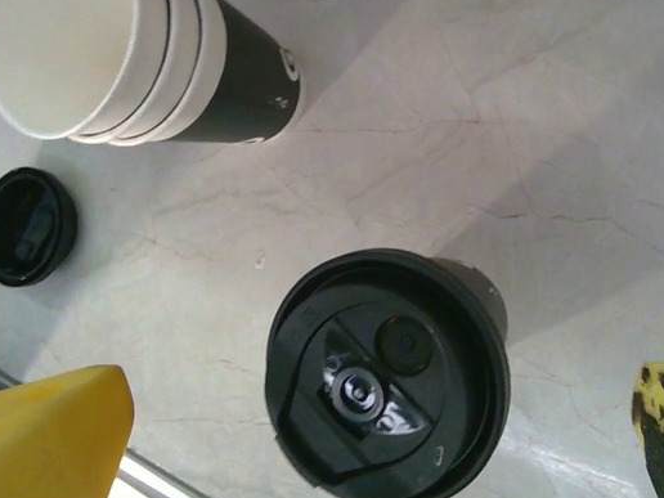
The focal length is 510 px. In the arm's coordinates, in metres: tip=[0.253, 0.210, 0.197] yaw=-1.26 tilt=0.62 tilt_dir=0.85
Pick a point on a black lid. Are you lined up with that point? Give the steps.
Black lid: pixel (387, 377)
Where the gripper would land if lowered straight down: (458, 323)
Gap right in the picture: about -0.022 m
Gap up in the picture: about -0.017 m
Picture right, in the arm's axes = (cos(yaw), sin(yaw)) = (cos(-1.26), sin(-1.26)) = (0.306, -0.952)
Picture up, in the arm's axes = (-sin(yaw), cos(yaw)) = (0.952, 0.306)
Move = gap right * picture right + gap up * picture up = -0.022 * (0.306, -0.952) + (-0.017) * (0.952, 0.306) = (-0.023, 0.016) m
New position = tip + move = (0.253, 0.210) + (-0.023, 0.016) = (0.230, 0.226) m
Distance to move = sqrt((-0.023)^2 + 0.016^2) = 0.028 m
Lined up (within 0.02 m)? 0.028 >= 0.02, so no
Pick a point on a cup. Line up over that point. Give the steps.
Cup: pixel (73, 21)
Where the gripper would land if lowered straight down: (458, 323)
Gap right in the picture: about -0.172 m
Gap up in the picture: about 0.127 m
Picture right, in the arm's axes = (cos(yaw), sin(yaw)) = (cos(-1.26), sin(-1.26)) = (0.306, -0.952)
Picture up, in the arm's axes = (-sin(yaw), cos(yaw)) = (0.952, 0.306)
Move = gap right * picture right + gap up * picture up = -0.172 * (0.306, -0.952) + 0.127 * (0.952, 0.306) = (0.068, 0.203) m
New position = tip + move = (0.253, 0.210) + (0.068, 0.203) = (0.321, 0.413) m
Distance to move = sqrt(0.068^2 + 0.203^2) = 0.214 m
Lined up before moving (within 0.02 m)? 0.214 >= 0.02, so no
